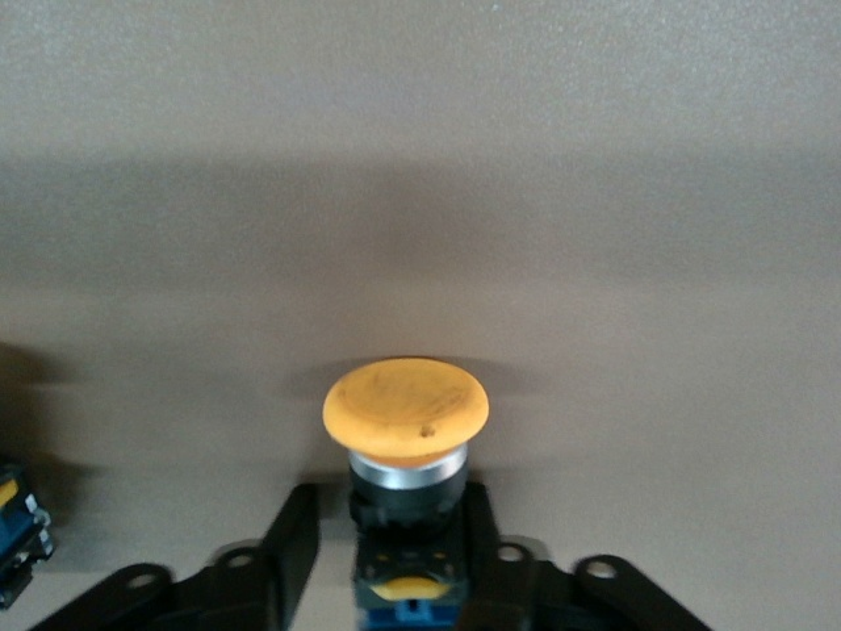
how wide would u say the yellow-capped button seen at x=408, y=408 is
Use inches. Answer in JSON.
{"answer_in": 1.5}
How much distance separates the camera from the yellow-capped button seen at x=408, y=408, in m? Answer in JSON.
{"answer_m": 0.116}
